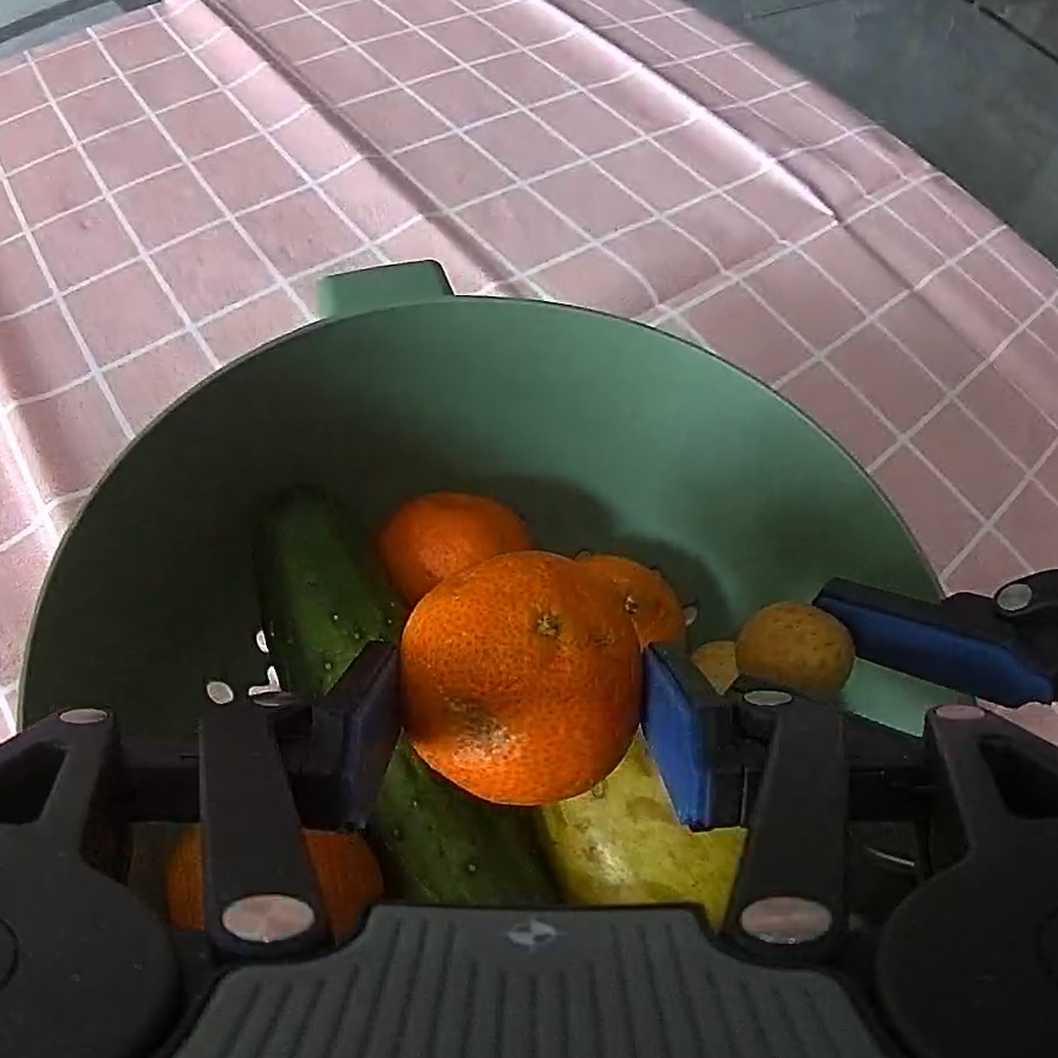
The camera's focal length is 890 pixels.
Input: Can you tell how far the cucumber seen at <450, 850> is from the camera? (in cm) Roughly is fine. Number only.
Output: 17
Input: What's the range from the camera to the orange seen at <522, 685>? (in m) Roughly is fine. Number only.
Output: 0.13
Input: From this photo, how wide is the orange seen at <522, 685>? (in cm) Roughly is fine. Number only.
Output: 4
